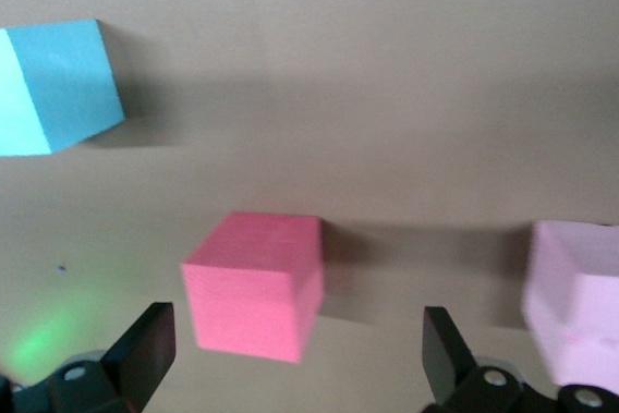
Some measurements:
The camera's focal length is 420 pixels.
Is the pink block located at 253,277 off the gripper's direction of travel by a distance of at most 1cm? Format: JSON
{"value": false}

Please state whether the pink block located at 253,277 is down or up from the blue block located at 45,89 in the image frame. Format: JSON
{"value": "down"}

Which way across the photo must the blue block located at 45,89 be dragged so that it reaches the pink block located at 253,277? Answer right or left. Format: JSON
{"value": "right"}

